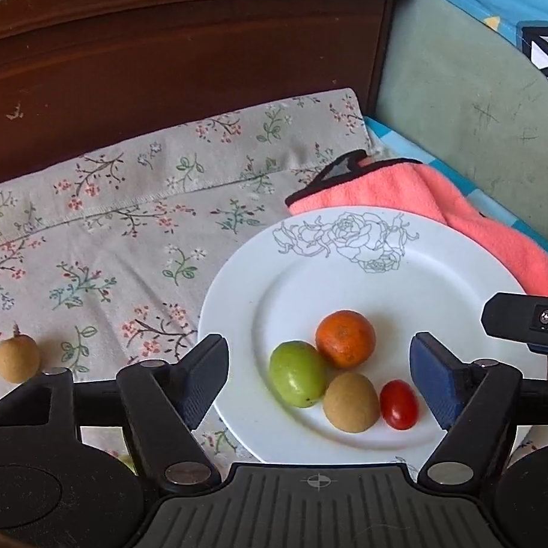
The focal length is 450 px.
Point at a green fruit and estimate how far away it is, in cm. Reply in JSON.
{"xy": [298, 374], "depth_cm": 20.9}
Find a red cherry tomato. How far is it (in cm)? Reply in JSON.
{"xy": [398, 404], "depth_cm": 20.5}
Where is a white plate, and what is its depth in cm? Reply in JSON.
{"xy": [440, 264], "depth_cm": 29.4}
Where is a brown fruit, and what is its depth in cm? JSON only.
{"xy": [350, 401], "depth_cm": 19.9}
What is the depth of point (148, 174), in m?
0.341
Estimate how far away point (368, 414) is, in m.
0.200
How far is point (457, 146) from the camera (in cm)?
44.0
